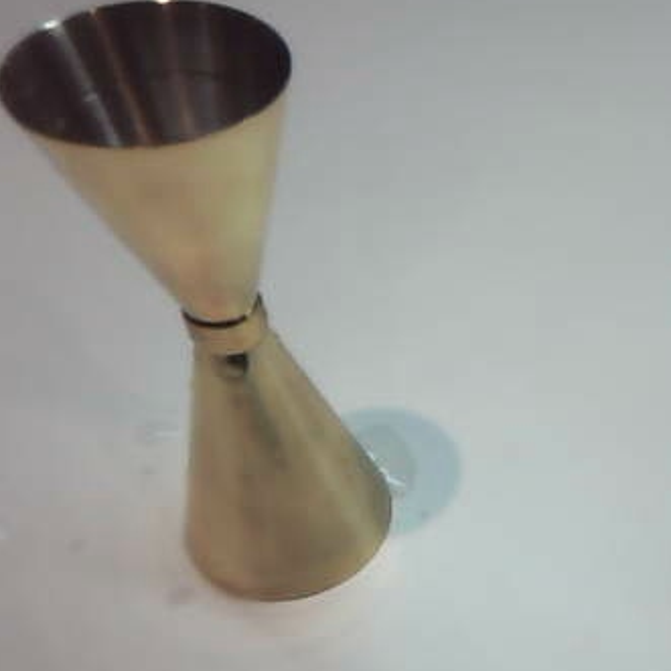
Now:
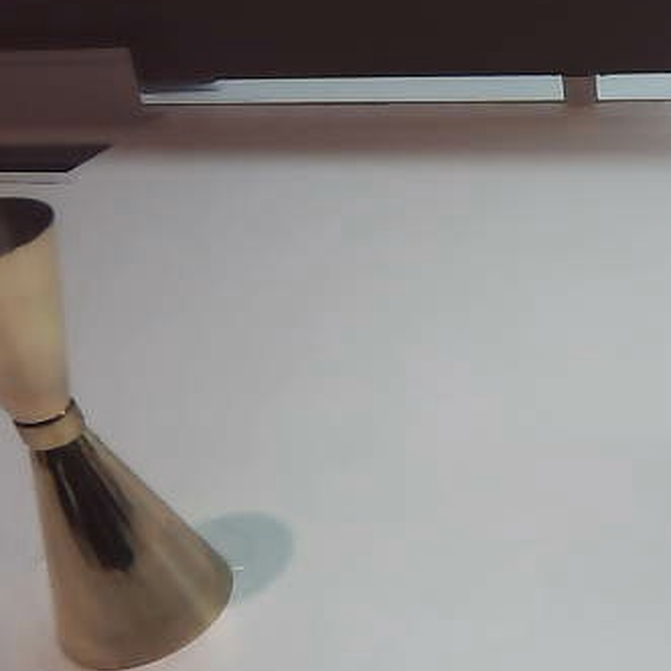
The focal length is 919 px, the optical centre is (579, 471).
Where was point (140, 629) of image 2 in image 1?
[294, 563]
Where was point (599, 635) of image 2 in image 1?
out of view
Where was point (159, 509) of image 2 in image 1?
[331, 427]
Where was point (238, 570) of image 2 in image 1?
[397, 491]
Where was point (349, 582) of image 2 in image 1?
[527, 535]
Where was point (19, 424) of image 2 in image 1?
[189, 318]
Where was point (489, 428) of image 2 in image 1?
out of view
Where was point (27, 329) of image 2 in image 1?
[230, 216]
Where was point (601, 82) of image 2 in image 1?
out of view
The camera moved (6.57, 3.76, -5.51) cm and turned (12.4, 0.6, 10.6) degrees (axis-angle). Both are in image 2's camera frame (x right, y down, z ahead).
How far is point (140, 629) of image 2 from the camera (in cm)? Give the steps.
Same point in image 1: (294, 563)
Lens distortion: small
With the camera's turn undone = (294, 563) rotated by (-12.4, -0.6, -10.6) degrees = (310, 827)
Shift in y = 827 − 629 = 198 px
Pixels from centre = 827 − 471 = 356 px
Depth = (focal length × move down − pixels from centre × move ahead) ÷ shift = (919 × 3.76 − 356 × (-5.51)) ÷ 198 = (3455.44 − (-1961.56)) ÷ 198 = 5417 ÷ 198 = 27.4 cm
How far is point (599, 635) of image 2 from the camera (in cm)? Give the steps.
Same point in image 1: out of view, so can't triangulate
Depth ≈ 27.3 cm
